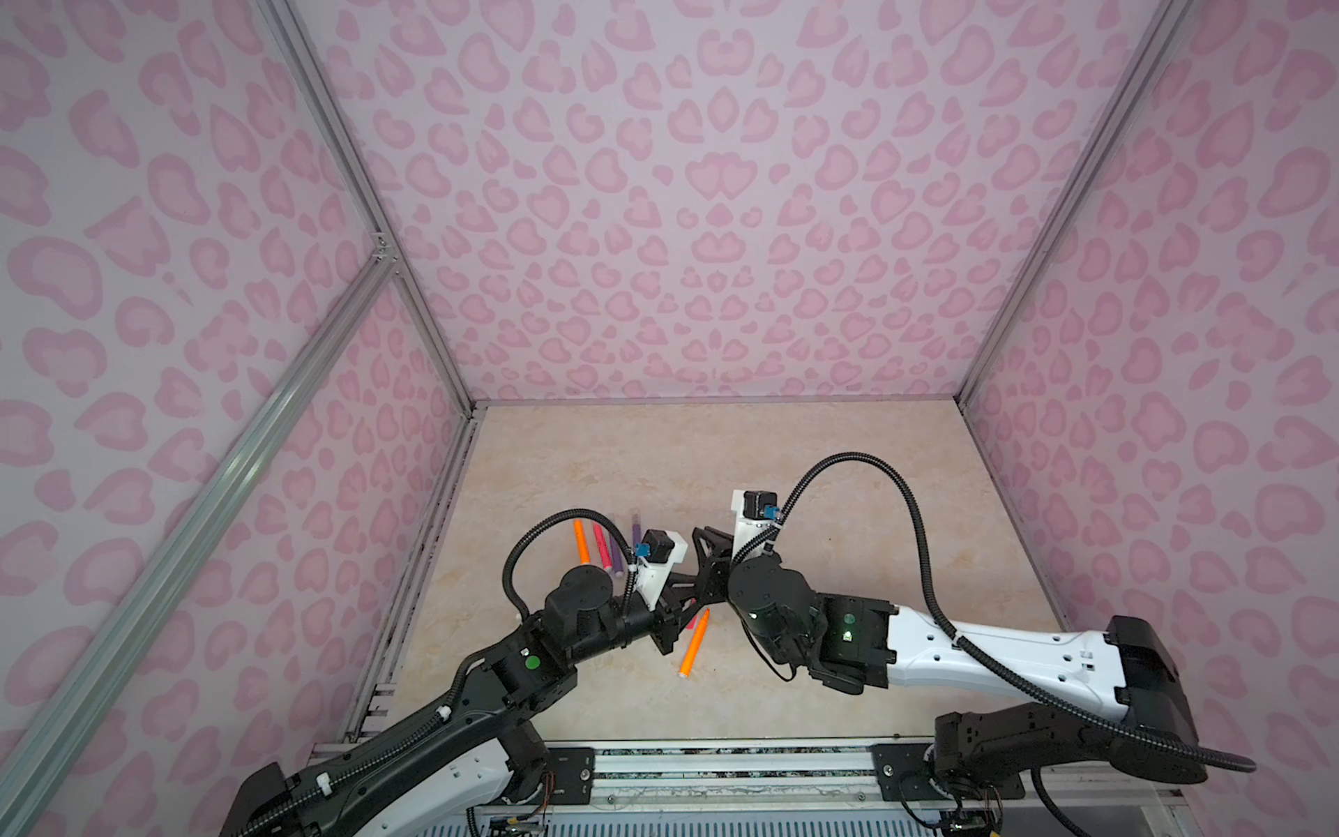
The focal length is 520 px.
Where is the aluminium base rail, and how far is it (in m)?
(808, 770), 0.759 m
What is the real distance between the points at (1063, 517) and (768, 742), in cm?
67.7
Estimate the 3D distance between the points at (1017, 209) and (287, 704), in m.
1.409
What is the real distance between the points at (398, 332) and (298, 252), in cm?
26.2
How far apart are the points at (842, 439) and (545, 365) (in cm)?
69.1
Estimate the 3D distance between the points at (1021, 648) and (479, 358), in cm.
110.6
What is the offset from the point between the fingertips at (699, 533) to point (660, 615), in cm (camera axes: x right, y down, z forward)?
-4.7, 8.1, -8.5
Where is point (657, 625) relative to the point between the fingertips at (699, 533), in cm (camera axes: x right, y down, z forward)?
-5.2, 9.9, -6.6
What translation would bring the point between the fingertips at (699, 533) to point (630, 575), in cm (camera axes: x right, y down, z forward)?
-8.0, 2.9, -10.4
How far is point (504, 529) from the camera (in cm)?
102.4
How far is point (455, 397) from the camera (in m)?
1.214
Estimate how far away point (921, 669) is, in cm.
47.3
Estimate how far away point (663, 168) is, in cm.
87.9
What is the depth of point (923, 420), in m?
1.209
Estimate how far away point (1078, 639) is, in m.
0.443
